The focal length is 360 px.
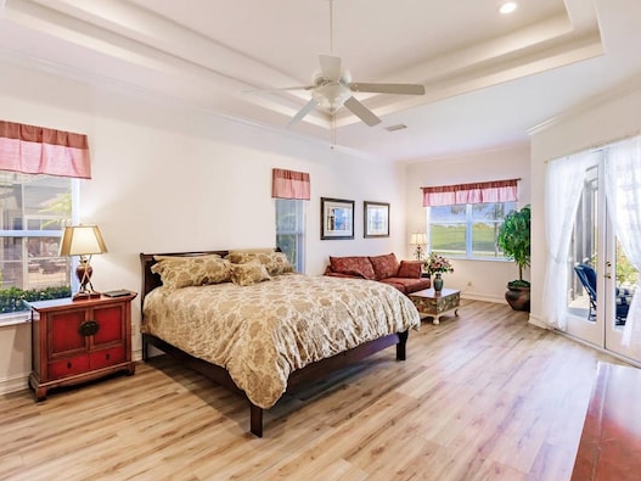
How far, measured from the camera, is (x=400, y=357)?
385cm

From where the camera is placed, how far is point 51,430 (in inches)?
101

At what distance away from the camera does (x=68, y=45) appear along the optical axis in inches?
117

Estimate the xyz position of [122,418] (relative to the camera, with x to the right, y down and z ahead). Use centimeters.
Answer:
(-146, 131, 273)

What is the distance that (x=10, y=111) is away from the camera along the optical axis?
3.14 m

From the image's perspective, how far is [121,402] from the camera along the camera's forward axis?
2977 millimetres

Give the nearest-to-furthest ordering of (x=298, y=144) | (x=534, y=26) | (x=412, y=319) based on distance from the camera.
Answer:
(x=534, y=26)
(x=412, y=319)
(x=298, y=144)

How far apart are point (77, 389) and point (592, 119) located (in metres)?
5.86

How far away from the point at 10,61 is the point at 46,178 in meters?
0.98

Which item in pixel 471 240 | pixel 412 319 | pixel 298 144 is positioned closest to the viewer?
pixel 412 319

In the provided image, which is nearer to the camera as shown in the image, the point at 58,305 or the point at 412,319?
the point at 58,305

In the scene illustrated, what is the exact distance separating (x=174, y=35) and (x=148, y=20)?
0.71 ft

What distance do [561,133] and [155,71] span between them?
476 cm

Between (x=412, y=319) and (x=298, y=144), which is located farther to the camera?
(x=298, y=144)

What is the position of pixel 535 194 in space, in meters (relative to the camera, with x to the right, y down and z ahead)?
(3.07, -0.66, 5.10)

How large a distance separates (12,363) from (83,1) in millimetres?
3003

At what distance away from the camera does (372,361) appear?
3.85 m

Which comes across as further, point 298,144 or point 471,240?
point 471,240

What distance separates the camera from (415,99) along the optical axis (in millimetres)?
4129

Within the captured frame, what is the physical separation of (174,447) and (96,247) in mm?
1843

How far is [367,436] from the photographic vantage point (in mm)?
2464

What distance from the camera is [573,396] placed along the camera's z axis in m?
2.96

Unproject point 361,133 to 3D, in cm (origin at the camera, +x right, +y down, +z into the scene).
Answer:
(62, -159, 538)
